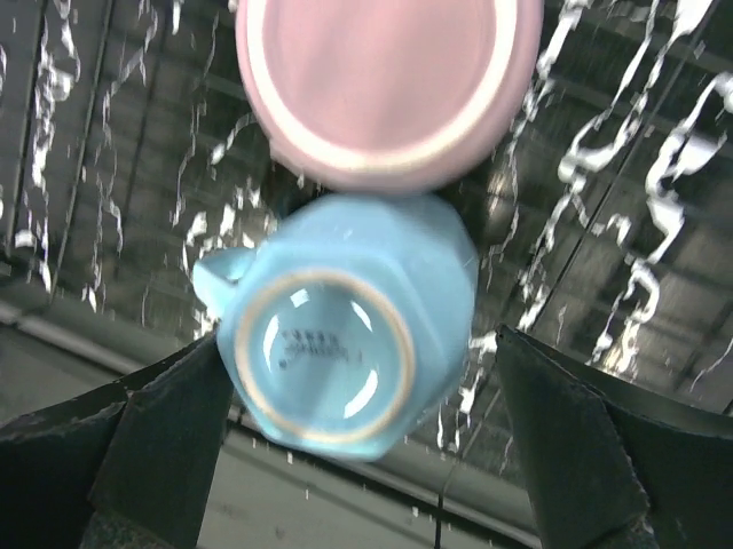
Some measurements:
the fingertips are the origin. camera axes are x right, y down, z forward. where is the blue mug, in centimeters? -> (-0.5, -1.1, -4.0)
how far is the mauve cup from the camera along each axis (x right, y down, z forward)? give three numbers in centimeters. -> (0.2, -4.8, 11.8)
